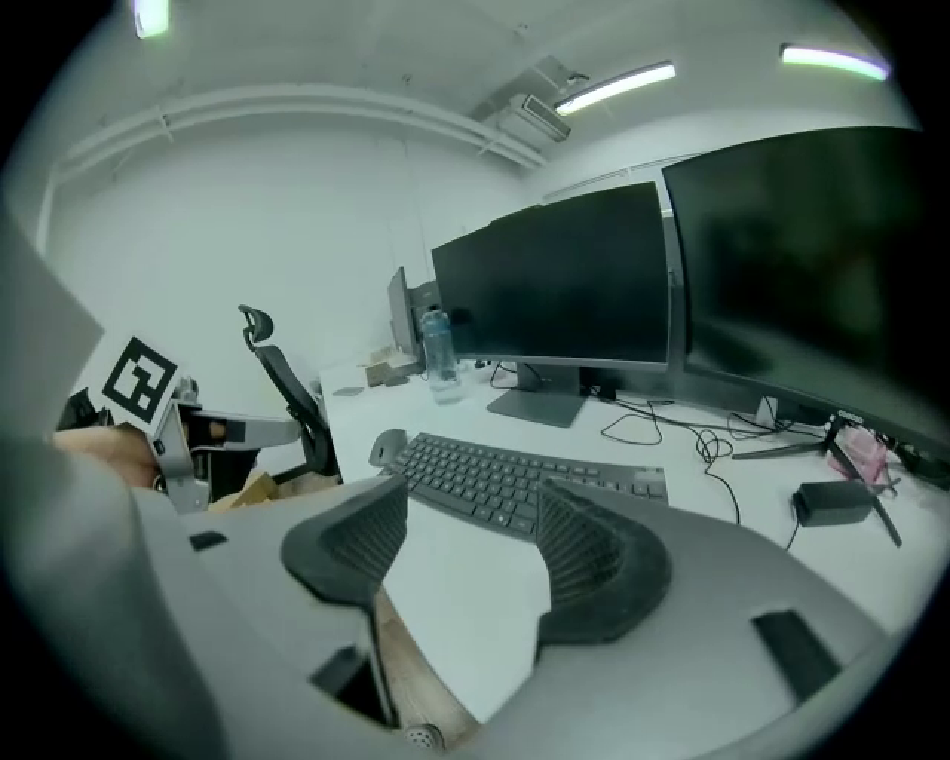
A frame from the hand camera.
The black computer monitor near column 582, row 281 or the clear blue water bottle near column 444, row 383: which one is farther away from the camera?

The clear blue water bottle.

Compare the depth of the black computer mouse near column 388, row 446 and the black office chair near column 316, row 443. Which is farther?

The black office chair is more distant.

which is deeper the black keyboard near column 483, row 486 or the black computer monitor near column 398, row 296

Farther: the black computer monitor

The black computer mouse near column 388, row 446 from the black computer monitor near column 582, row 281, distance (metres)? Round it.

0.48 metres or so.

